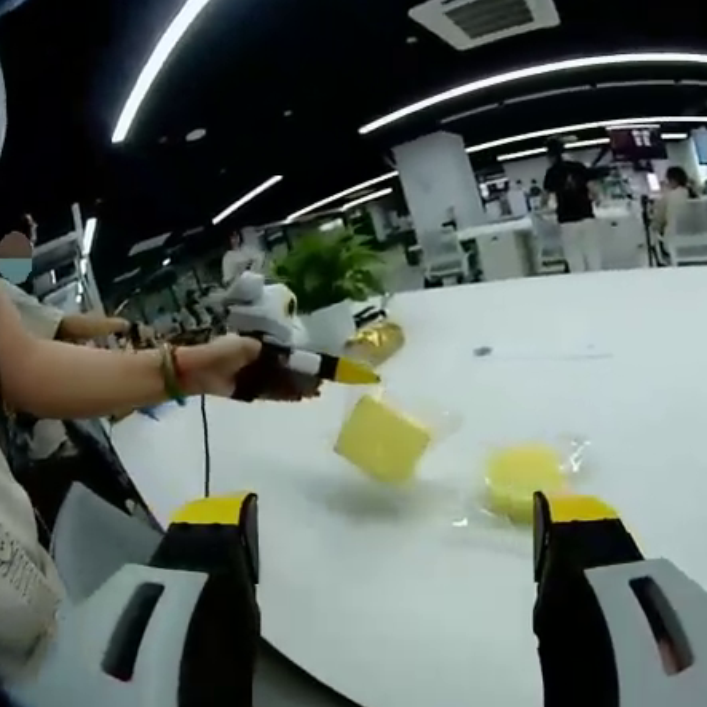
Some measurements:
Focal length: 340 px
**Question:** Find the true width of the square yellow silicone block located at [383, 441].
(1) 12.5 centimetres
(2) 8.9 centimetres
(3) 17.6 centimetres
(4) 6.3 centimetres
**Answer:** 2

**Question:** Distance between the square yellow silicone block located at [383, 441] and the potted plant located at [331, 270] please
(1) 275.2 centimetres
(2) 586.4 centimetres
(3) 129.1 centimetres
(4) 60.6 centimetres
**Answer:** 4

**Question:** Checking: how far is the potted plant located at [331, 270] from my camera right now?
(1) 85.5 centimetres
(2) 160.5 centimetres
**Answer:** 1

